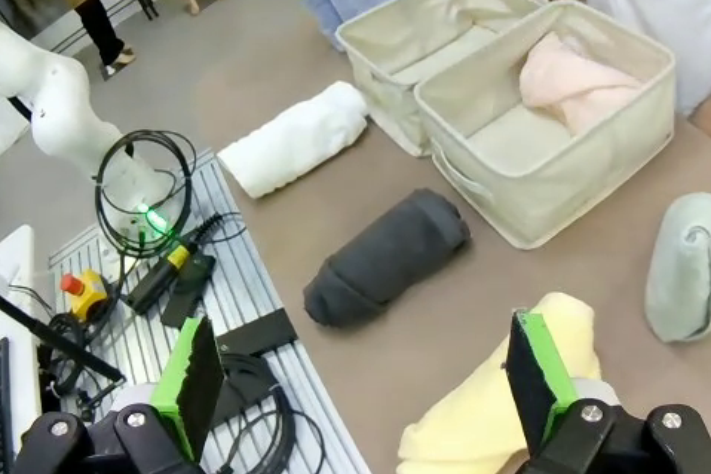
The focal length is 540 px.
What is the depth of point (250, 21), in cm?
324.4
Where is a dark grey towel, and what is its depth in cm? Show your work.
Location: (413, 241)
Opposite edges: (313, 317), (454, 208)
Size in pixels = √((454 − 313)² + (317 − 208)²) = 178 px
Real size ≈ 20.9 cm
Distance from the camera = focal length × real size / size in pixels = 540 × 20.9 / 178 = 63.4 cm
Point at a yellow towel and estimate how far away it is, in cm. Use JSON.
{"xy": [462, 442], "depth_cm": 43.2}
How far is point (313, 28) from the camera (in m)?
1.139
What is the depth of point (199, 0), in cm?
379.7
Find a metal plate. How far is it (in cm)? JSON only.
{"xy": [241, 296], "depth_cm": 90.8}
